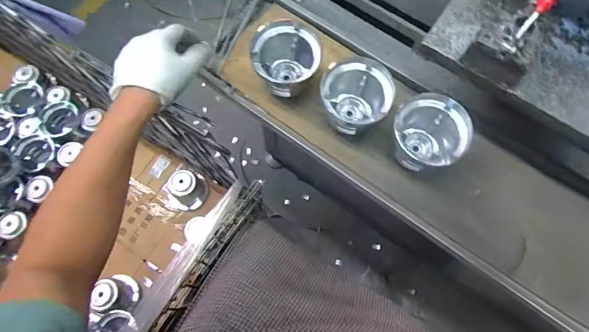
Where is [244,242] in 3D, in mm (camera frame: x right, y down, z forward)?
(-103, 159, 779)

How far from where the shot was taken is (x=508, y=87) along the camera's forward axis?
41.4 cm

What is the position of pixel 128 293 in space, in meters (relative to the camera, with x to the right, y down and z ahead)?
(-0.342, 0.262, 0.772)

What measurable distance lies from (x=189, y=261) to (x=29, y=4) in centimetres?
52.2

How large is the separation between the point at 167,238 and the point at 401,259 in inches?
28.47

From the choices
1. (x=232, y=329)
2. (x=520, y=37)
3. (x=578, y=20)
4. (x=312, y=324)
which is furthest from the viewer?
(x=312, y=324)

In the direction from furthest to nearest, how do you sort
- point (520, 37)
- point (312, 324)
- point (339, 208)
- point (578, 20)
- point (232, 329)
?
point (339, 208) > point (312, 324) > point (232, 329) > point (578, 20) > point (520, 37)

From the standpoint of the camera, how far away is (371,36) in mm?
657

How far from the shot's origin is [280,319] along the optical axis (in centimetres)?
62.3

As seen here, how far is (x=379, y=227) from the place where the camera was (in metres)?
1.226

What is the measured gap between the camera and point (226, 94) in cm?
54.3

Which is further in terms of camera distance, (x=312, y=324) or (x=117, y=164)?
(x=312, y=324)

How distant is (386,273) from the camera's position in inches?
47.19

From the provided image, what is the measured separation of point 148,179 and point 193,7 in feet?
3.392

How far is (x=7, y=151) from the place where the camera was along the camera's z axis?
32.47 inches

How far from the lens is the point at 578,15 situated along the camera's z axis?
0.456 meters

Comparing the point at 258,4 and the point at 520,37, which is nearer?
the point at 520,37

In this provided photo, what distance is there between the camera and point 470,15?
17.82 inches

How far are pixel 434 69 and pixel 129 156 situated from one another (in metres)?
0.503

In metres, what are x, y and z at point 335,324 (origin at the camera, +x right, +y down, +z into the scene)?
(0.072, 0.284, 0.670)

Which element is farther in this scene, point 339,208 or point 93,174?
point 339,208

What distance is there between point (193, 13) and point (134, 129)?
1.425 metres

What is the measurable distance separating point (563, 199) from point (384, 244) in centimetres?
74.7
